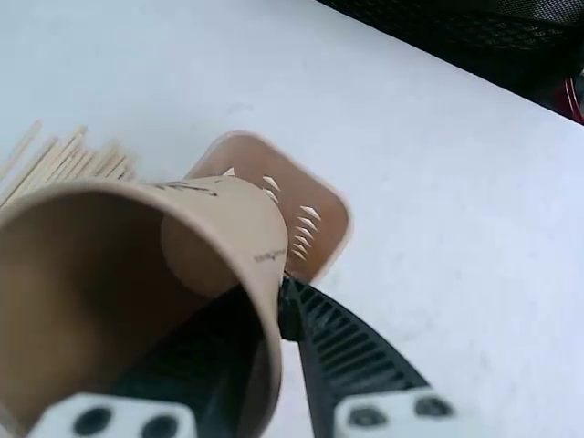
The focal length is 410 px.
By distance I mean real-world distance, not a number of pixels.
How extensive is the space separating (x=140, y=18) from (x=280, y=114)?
0.171 metres

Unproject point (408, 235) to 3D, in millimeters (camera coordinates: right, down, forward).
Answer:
(91, 14, 354)

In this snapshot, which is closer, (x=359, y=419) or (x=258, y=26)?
(x=359, y=419)

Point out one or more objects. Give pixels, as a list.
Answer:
- basket [315, 220]
- paper cup [138, 275]

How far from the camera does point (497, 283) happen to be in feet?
1.135

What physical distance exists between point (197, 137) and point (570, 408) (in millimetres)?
377

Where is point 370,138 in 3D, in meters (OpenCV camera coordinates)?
(0.063, -0.075, 0.383)

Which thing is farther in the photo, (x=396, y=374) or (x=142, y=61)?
(x=142, y=61)

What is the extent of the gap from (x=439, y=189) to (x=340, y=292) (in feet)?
0.433

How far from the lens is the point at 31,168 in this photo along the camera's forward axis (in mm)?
345

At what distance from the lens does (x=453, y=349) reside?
0.325 metres

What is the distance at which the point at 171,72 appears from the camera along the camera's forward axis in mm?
388

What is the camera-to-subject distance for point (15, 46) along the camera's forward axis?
38.4 cm

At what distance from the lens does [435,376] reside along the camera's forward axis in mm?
317

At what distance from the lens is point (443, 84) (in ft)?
1.341

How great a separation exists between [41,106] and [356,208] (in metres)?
0.293

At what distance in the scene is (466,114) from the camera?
1.312 feet

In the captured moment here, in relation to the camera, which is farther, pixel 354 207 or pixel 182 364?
pixel 354 207
